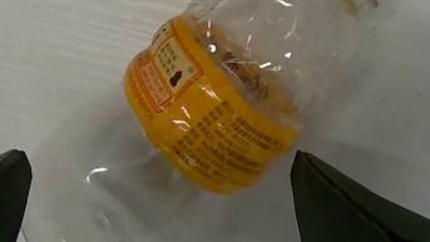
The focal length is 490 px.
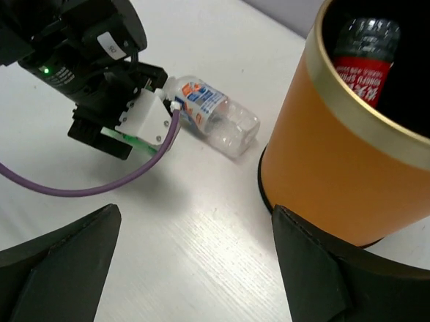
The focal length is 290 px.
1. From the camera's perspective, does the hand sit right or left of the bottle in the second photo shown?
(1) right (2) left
(2)
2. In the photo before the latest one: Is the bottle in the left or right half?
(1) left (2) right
(1)
